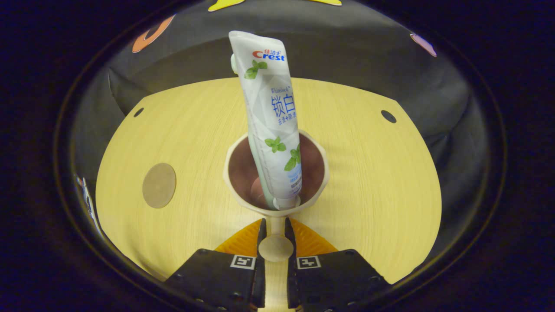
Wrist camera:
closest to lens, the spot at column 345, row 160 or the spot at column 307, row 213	The spot at column 307, row 213.
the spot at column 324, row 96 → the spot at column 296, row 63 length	160 mm.
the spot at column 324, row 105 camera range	284 mm.
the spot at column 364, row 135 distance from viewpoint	241 mm.
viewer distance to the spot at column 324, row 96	305 mm.
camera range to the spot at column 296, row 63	315 mm.
